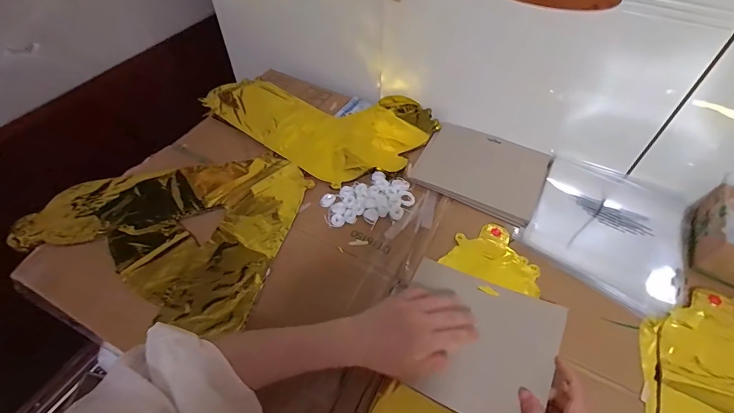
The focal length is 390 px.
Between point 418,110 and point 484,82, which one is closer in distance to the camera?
point 484,82

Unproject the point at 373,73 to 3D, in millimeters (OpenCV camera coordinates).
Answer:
(13, -258, 743)

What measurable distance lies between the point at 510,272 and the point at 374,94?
0.441 meters

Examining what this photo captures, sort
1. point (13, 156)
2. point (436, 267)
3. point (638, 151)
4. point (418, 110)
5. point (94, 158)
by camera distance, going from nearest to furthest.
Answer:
point (436, 267), point (638, 151), point (418, 110), point (13, 156), point (94, 158)

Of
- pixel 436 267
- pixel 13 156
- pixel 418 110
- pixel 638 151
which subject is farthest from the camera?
pixel 13 156

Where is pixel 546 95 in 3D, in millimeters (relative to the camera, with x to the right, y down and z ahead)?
(300, -185, 638)

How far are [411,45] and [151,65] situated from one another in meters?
0.735

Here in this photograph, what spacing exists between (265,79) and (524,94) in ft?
1.755

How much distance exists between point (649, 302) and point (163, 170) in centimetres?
75.9

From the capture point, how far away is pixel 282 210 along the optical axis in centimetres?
59.9

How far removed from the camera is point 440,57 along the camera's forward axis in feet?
2.176

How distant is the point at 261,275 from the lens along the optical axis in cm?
53.5

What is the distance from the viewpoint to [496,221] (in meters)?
0.593

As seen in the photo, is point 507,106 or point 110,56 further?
point 110,56

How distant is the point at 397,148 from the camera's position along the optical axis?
27.19 inches

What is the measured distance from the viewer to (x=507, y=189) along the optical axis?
67.1 centimetres

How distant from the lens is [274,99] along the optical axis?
2.565 ft

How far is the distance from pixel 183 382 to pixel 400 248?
1.042 ft

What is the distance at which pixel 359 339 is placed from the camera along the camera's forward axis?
1.314 feet

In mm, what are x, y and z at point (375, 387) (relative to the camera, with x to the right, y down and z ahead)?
(10, 209, 453)

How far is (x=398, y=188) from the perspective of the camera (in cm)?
62.9

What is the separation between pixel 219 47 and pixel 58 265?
834mm

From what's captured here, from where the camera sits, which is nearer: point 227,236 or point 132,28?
point 227,236
